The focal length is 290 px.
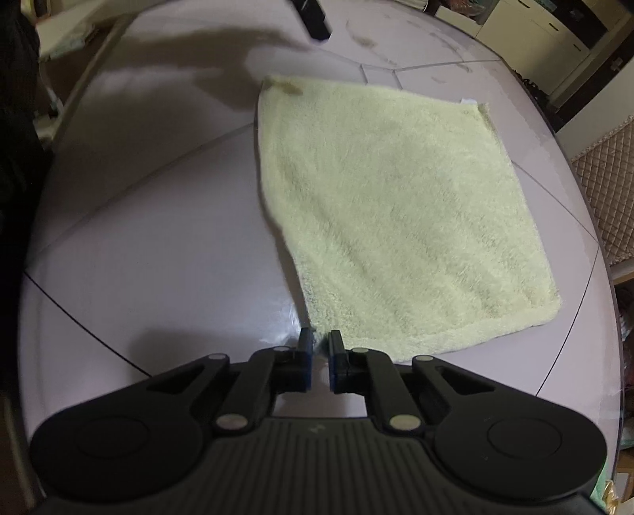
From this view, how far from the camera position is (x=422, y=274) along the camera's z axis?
0.215 metres

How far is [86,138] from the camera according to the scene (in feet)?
0.640

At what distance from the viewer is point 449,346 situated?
201mm

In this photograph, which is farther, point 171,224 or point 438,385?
point 171,224

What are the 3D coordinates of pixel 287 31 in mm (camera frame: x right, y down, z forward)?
(-41, -307, 291)

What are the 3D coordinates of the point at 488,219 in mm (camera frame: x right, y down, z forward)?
(159, -46, 243)

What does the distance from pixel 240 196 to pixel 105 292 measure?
0.400 feet

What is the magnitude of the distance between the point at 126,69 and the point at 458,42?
0.550 metres

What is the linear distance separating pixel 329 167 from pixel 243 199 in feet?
0.241

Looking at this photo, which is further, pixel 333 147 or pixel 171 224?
pixel 333 147

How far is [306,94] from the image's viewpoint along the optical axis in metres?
0.251

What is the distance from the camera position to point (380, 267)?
210 mm

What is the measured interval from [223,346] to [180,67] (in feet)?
0.951

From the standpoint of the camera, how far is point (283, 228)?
0.205 meters

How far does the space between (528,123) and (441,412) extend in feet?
1.632

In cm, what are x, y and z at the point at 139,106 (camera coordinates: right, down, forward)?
(-17.4, -15.7, 21.6)

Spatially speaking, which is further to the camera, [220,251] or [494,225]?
[494,225]

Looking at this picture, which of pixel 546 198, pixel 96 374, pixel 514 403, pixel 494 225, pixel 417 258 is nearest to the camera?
pixel 514 403

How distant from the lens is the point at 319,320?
0.614 feet

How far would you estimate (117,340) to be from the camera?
0.159m

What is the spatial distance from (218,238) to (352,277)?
0.315ft

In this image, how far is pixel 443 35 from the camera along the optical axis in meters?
0.389

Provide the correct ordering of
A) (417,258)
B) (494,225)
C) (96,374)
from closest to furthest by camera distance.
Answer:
(96,374) → (417,258) → (494,225)
